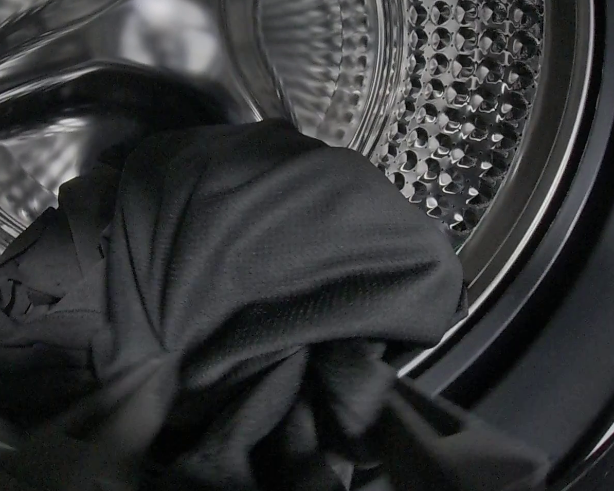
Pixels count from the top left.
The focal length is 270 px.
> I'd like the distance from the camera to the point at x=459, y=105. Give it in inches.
8.9 inches
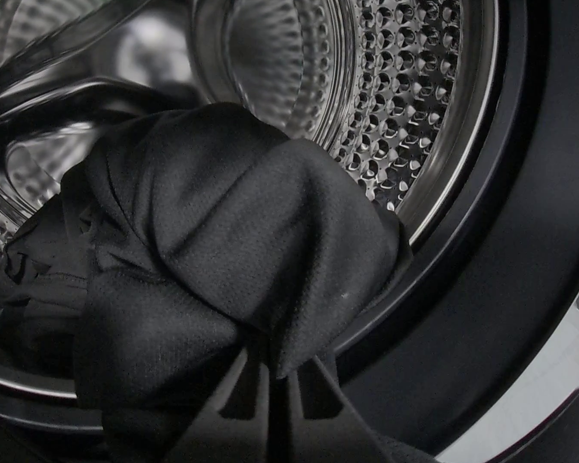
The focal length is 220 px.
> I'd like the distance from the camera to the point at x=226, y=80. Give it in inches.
7.7 inches
